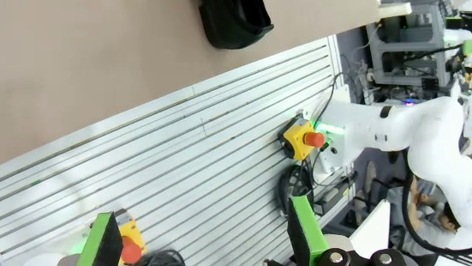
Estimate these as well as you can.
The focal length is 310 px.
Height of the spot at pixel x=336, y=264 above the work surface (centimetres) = 35.4
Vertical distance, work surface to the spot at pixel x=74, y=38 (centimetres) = 0.0
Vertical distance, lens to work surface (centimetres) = 39.9
